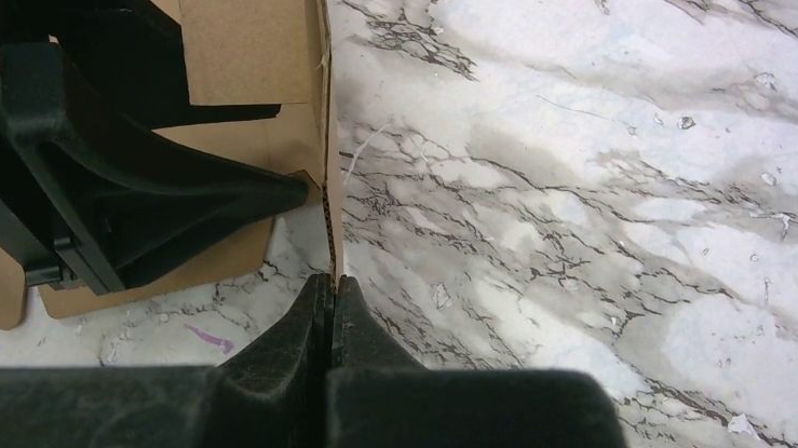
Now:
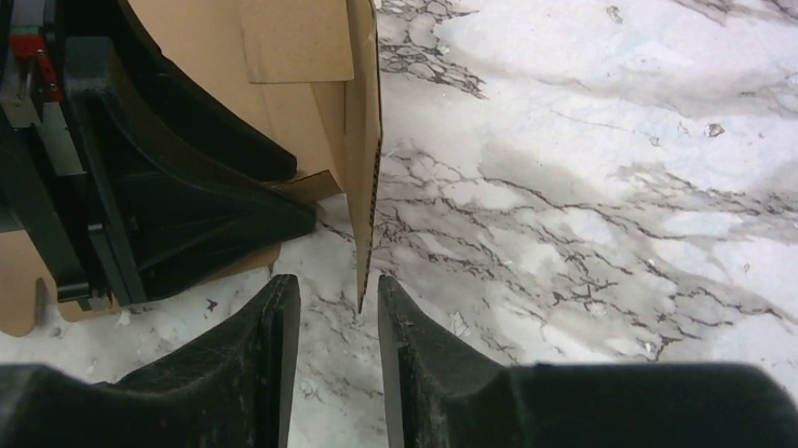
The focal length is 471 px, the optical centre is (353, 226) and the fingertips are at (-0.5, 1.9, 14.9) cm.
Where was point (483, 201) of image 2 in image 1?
[469, 179]
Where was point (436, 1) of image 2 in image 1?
out of view
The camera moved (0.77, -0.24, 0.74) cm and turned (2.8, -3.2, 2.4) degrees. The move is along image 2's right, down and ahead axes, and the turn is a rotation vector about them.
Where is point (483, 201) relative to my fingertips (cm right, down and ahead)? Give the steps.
Match in image 1: (469, 179)
Lens distortion: small
With the camera's turn undone = (469, 179) rotated by (-2.8, 3.2, -2.4) degrees = (495, 196)
Parallax in x = 495 − 483 = 12 px
Pixels from centre = 495 − 353 = 142 px
Depth = (focal length × move right − pixels from centre × move ahead) ÷ parallax = (471 × 0.77 − 142 × 0.74) ÷ 12 = (362.67 − 105.08) ÷ 12 = 257.59 ÷ 12 = 21.5 cm
Right of the camera = (x − centre x) × depth ÷ focal length = (483 − 353) × 21.5 ÷ 471 = 5.9 cm
Down from the camera = (y − centre y) × depth ÷ focal length = (201 − 226) × 21.5 ÷ 471 = -1.1 cm
Offset = (right, down, depth) − fingertips = (5.9, -1.1, 21.5) − (-0.5, 1.9, 14.9) = (6.4, -3.0, 6.6) cm
Between the fingers? no
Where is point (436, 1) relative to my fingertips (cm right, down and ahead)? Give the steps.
Match in image 1: out of view, so can't triangulate
Depth by eye ≈ 26.7 cm
Right of the camera ≈ 4.8 cm
Down from the camera ≈ -12.9 cm
Offset = (right, down, depth) − fingertips = (4.8, -12.9, 26.7) − (-0.5, 1.9, 14.9) = (5.3, -14.8, 11.8) cm
Between the fingers? no
